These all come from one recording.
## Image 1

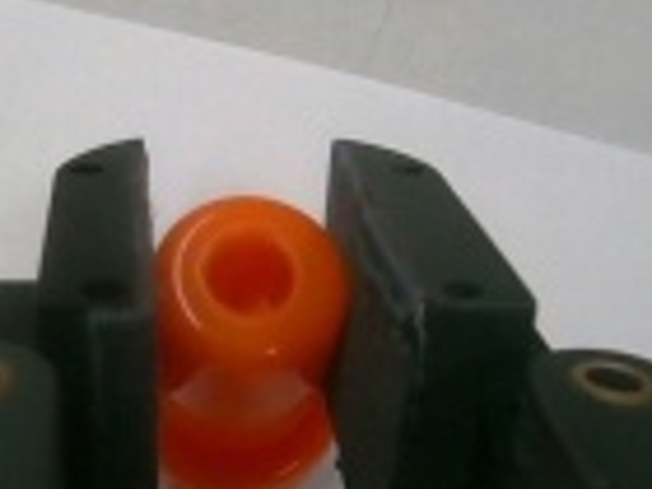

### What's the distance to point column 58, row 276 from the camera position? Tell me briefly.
Looks like 79 millimetres.

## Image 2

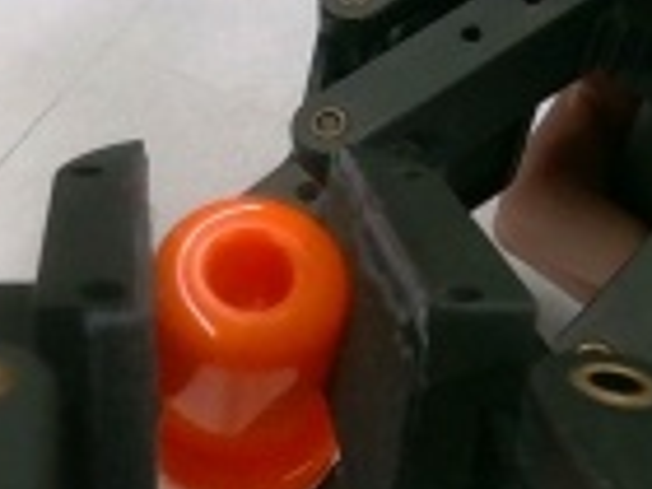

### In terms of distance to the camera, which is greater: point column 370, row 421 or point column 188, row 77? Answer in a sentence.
The more distant is point column 188, row 77.

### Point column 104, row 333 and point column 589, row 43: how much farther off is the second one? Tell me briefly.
Close to 80 millimetres.

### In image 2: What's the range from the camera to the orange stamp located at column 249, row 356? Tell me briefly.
Roughly 92 millimetres.

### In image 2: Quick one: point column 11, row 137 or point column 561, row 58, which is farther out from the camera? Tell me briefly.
Point column 11, row 137.

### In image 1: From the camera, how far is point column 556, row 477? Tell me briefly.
Close to 71 millimetres.

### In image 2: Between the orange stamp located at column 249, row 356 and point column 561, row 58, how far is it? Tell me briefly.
82 millimetres

